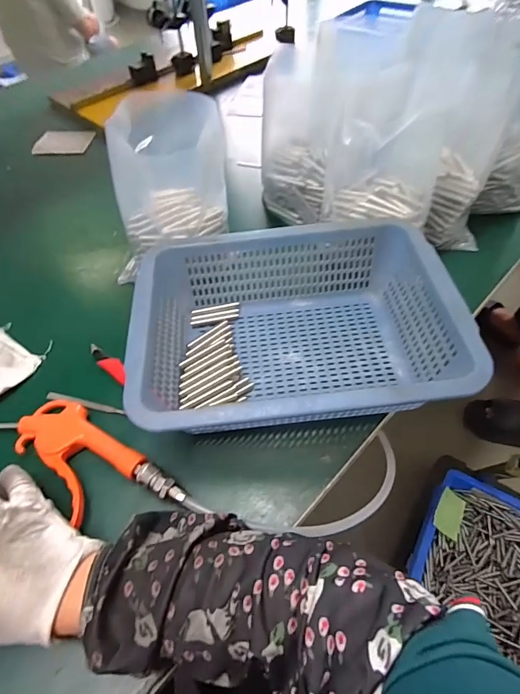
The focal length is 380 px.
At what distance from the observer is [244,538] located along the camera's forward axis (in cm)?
29.1

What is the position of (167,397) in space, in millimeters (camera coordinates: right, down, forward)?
(-89, 49, 366)

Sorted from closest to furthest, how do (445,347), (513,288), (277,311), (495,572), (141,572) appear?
(141,572)
(445,347)
(277,311)
(495,572)
(513,288)

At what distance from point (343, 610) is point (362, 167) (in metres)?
0.505

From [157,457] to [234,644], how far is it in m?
0.193

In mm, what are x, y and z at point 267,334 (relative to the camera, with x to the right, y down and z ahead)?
(9, -16, 462)

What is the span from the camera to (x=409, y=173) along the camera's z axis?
0.513 metres

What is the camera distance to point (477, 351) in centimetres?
31.8

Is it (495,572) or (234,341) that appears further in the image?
(495,572)

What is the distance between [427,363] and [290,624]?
0.255 metres

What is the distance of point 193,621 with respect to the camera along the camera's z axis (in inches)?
9.97

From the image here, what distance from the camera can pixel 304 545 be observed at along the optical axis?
278 millimetres

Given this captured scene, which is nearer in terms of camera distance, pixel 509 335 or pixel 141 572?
pixel 141 572

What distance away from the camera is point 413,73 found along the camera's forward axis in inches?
18.56

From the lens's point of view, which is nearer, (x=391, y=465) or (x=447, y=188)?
(x=391, y=465)

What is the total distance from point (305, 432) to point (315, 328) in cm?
13.1

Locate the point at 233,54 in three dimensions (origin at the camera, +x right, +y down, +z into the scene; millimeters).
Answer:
(-74, -824, 1079)

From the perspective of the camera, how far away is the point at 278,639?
0.241 meters

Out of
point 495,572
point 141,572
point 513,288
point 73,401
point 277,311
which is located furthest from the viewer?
point 513,288

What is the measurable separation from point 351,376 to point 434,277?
12.9cm

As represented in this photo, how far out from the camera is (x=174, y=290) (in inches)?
17.39

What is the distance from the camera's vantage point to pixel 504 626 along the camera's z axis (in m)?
0.769

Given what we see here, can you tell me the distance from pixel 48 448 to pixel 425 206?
491 millimetres
